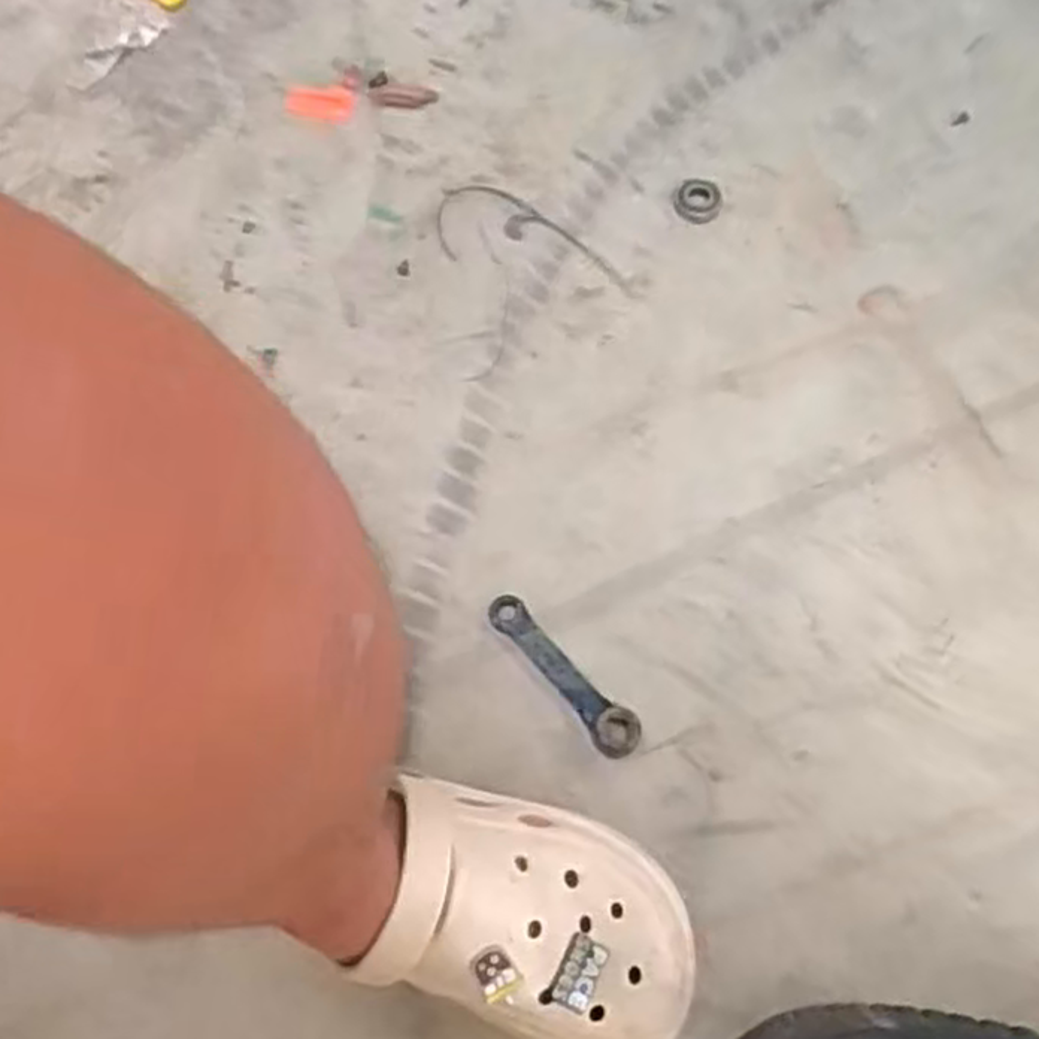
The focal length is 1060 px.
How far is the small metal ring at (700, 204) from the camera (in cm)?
79.4
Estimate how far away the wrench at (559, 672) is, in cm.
66.0
